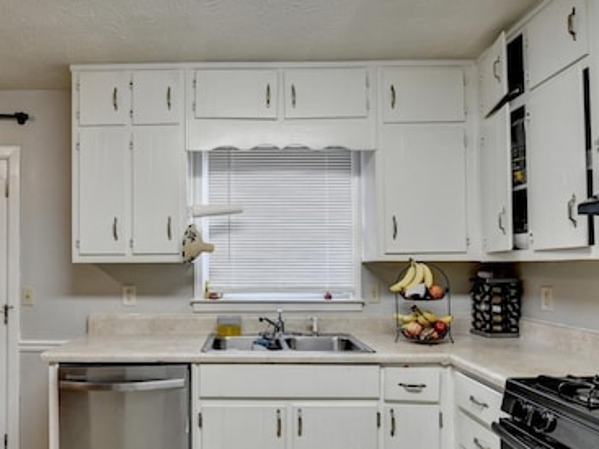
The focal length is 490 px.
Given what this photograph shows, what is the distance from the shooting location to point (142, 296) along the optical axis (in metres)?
2.84

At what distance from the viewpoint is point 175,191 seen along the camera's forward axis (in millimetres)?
2600

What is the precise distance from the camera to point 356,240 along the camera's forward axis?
2986mm

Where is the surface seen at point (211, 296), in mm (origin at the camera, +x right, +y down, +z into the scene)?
(-528, 430, 2852)

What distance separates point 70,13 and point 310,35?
1074 mm

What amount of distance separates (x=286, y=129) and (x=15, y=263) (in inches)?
71.7

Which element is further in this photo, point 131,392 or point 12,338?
point 12,338

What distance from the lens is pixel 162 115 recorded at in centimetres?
262

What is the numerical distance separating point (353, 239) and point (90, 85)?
1693mm

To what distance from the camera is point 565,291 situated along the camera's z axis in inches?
94.2

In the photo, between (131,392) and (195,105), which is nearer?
(131,392)

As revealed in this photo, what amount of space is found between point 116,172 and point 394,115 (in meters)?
1.50

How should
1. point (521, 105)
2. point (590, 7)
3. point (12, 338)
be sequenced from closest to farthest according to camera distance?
point (590, 7) < point (521, 105) < point (12, 338)

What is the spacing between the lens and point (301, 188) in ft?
9.85

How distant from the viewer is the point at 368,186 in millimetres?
2883

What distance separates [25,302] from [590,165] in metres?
2.94

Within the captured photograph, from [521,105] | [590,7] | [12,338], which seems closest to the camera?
[590,7]

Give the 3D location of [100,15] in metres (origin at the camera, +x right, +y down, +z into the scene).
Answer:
(-0.87, -0.90, 2.16)

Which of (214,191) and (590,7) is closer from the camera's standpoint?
(590,7)

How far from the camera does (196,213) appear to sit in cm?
261

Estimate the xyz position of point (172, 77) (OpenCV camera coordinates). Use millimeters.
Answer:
(-683, -768, 2643)

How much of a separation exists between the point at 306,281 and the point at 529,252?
3.99ft

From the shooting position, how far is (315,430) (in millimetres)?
2177
